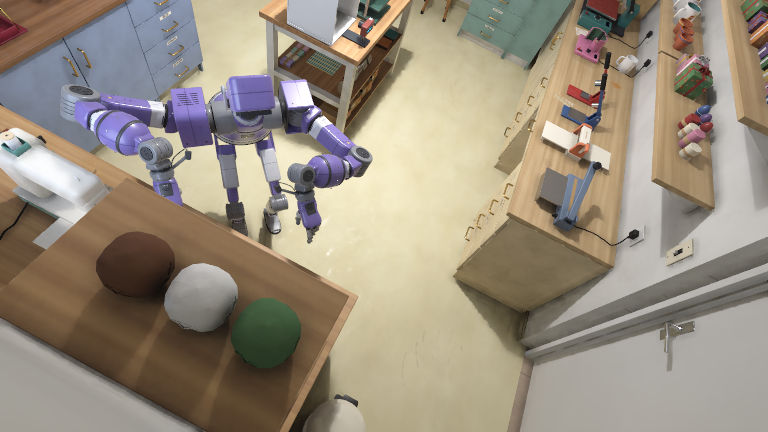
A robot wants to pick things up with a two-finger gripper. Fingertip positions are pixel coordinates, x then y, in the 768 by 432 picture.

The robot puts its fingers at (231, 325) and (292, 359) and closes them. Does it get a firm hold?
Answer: Yes

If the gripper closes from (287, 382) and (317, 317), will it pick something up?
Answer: No

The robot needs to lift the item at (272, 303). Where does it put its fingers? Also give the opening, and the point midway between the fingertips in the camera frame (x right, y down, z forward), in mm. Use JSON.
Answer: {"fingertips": [[251, 368], [292, 307]], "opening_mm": 90, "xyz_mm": [-145, 158, 507]}

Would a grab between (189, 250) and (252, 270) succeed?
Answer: No

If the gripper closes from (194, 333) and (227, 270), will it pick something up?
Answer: Yes

